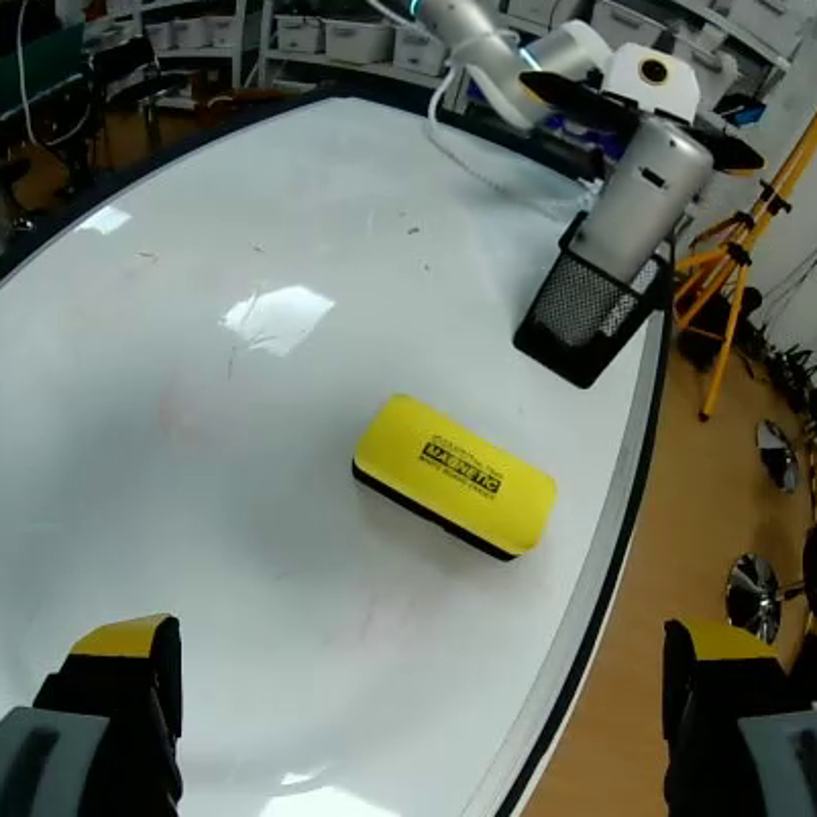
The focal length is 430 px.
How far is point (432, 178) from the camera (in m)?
0.43
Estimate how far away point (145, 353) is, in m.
0.25
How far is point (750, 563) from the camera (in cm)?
119.6
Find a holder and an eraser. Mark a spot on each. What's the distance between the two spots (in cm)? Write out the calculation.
Holder: pixel (587, 306), depth ≈ 26.2 cm
Eraser: pixel (451, 475), depth ≈ 22.5 cm
Offset in the image plane ≈ 14.3 cm
Depth offset = 26.2 - 22.5 = 3.7 cm
Total distance = √(offset in the image plane² + depth offset²) = √(14.3² + 3.7²) = 14.8 cm
